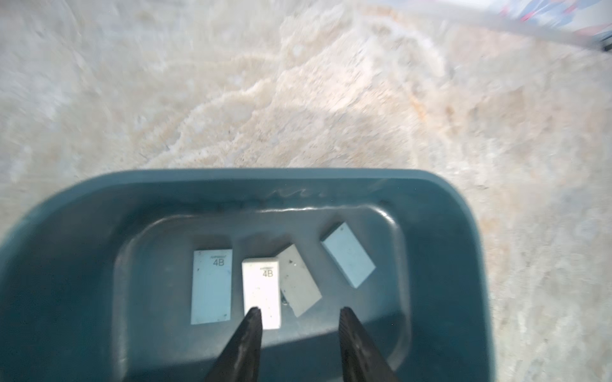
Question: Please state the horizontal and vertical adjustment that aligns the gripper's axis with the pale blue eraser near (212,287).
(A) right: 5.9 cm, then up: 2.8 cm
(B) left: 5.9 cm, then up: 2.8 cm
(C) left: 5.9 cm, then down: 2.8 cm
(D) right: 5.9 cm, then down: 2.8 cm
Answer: C

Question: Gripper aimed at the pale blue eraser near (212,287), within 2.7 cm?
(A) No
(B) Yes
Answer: A

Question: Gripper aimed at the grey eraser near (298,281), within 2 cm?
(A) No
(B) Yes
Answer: A

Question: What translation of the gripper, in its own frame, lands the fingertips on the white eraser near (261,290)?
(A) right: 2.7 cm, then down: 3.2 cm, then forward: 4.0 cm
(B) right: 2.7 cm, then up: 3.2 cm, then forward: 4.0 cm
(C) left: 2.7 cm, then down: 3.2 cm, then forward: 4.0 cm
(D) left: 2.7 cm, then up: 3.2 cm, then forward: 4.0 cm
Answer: C

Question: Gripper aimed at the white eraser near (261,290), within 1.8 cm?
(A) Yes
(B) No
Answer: B

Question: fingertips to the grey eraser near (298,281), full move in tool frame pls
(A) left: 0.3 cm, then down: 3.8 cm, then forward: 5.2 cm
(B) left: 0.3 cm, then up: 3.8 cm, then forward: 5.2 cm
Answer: A

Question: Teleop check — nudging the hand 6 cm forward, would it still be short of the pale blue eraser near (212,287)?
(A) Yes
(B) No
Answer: B

